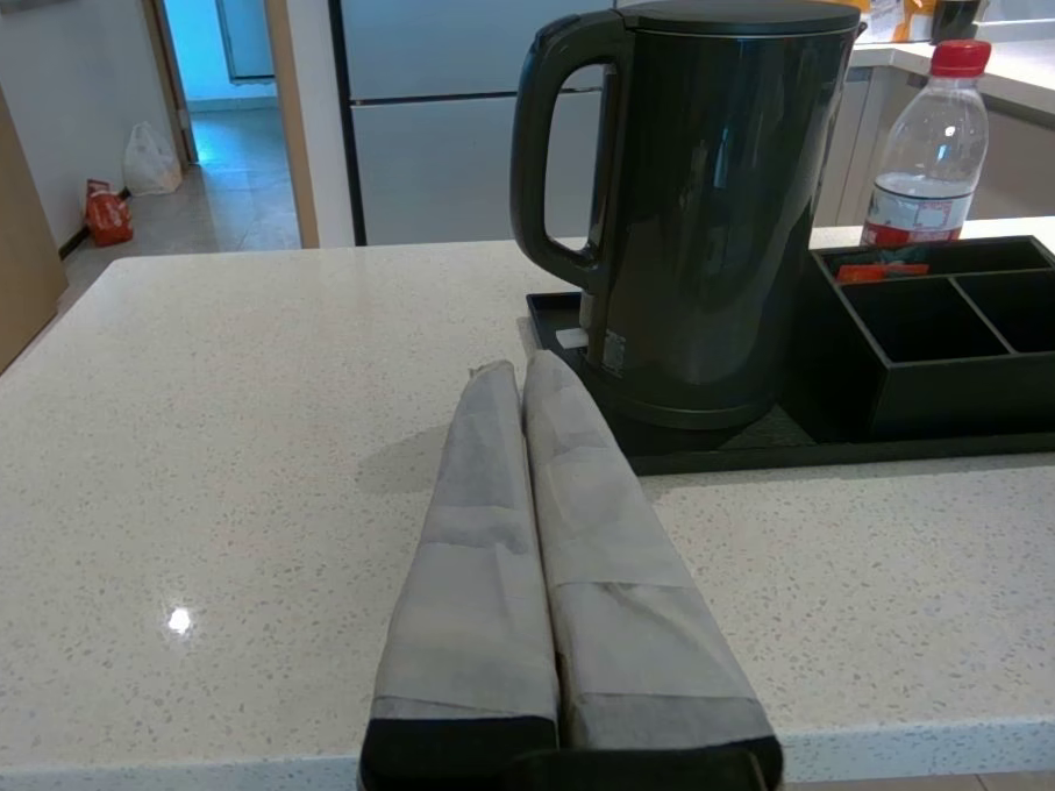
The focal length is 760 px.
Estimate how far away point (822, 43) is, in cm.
38.4
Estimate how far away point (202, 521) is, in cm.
45.0
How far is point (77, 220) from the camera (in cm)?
357.7
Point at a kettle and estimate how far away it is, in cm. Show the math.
Location: (705, 209)
Endpoints: (510, 163), (810, 229)
Span in the image = √((810 - 510)² + (229 - 163)²) = 307 px
Physical span ≈ 18.4 cm
Distance = focal length · physical span / span in the image = 760 · 18.4 / 307 = 45.6 cm
